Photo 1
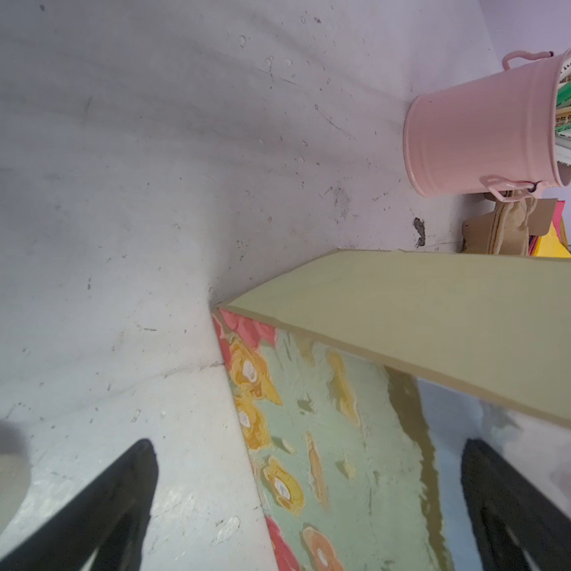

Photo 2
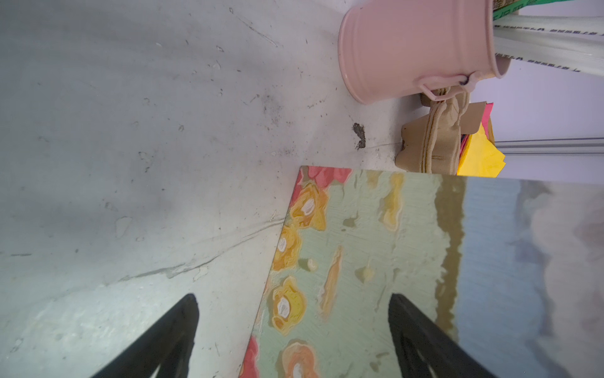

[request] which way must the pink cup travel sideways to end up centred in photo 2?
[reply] Left
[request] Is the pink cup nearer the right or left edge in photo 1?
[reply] Right
